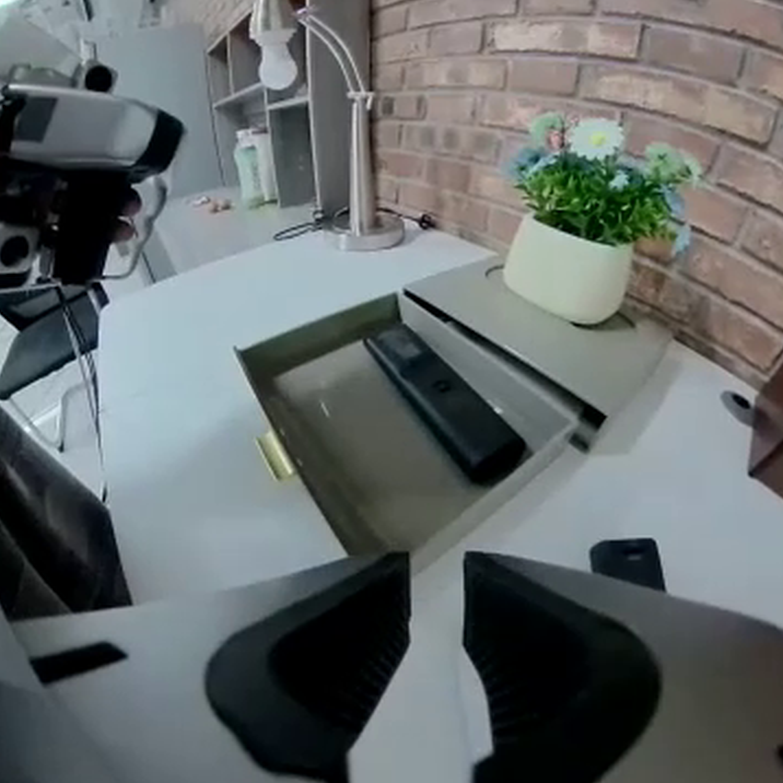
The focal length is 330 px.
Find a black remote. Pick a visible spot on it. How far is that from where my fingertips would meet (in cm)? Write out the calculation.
Where the fingertips would meet: pixel (414, 552), depth ~ 10.7 cm
Black remote: pixel (442, 401), depth ~ 25.3 cm
Ahead = object depth - fingertip depth = 25.3 - 10.7 = 14.6 cm
Right of the fingertips ~ 1.3 cm
Down from the fingertips ~ -4.9 cm
Total distance = sqrt(ahead**2 + right**2 + down**2) = sqrt(14.6**2 + 1.3**2 + (-4.9)**2) = 15.5 cm
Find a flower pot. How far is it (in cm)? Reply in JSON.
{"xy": [569, 265], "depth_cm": 27.6}
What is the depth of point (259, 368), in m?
0.285
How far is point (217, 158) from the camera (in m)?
1.263
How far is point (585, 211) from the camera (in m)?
0.247
